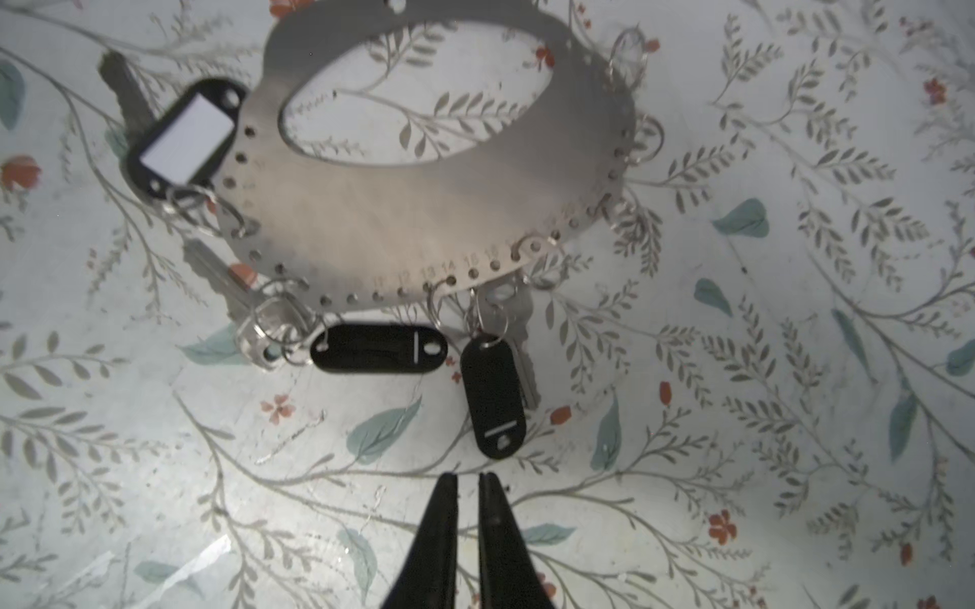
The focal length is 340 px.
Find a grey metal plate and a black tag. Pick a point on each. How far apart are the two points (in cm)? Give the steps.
Grey metal plate: pixel (374, 231), depth ~ 13.6 cm
Black tag: pixel (492, 385), depth ~ 13.7 cm
Gap across the image ~ 7.5 cm
Depth gap = 13.7 - 13.6 = 0.1 cm
Total distance = sqrt(gap across the image**2 + depth gap**2) = sqrt(7.5**2 + 0.1**2) = 7.5 cm
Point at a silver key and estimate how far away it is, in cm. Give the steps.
Position in the image: (502, 295)
Opposite edges: (500, 277), (522, 396)
Size in the image = sqrt((522 - 500)**2 + (396 - 277)**2) = 121 px
Physical size ~ 4.8 cm
Depth = focal length * physical size / size in the image = 340 * 4.8 / 121 = 13.5 cm
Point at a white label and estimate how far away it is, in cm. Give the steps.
Position in the image: (201, 128)
Opposite edges: (159, 174), (218, 108)
Size in the image = sqrt((218 - 159)**2 + (174 - 108)**2) = 89 px
Physical size ~ 3.1 cm
Depth = focal length * physical size / size in the image = 340 * 3.1 / 89 = 11.8 cm
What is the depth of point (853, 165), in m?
0.176
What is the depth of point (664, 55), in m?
0.161
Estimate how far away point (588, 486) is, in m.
0.147
